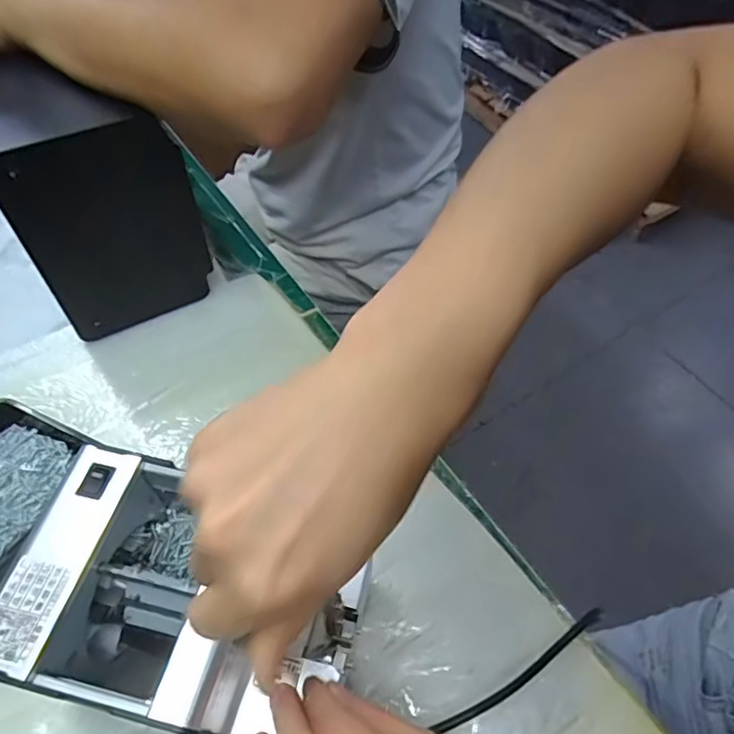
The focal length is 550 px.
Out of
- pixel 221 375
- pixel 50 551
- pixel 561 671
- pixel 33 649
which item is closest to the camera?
pixel 33 649

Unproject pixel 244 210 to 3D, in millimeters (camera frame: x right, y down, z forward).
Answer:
(-202, -255, 955)

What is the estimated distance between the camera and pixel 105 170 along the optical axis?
17.98 inches

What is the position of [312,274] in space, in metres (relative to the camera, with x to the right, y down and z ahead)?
(-0.081, -0.136, 0.854)

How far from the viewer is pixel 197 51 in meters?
0.405

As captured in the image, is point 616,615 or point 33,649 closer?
point 33,649

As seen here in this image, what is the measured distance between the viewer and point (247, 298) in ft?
1.978

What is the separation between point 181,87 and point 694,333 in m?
1.535

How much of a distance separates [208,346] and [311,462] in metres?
0.393

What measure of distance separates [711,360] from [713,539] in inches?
22.90

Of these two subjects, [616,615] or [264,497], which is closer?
[264,497]

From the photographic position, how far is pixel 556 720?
0.355 meters

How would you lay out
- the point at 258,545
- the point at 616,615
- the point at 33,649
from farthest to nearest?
the point at 616,615 > the point at 33,649 > the point at 258,545

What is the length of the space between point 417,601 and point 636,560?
107.1 centimetres

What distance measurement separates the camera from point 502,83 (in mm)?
2020

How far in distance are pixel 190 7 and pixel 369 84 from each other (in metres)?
0.250

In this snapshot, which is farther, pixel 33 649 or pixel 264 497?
pixel 33 649

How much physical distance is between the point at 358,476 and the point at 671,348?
1621mm

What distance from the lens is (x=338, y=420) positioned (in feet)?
0.639

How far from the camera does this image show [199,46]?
40.5 centimetres

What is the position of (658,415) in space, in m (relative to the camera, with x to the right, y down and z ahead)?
(0.755, 0.130, 1.404)

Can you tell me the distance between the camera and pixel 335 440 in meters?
0.193

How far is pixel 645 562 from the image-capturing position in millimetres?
1245
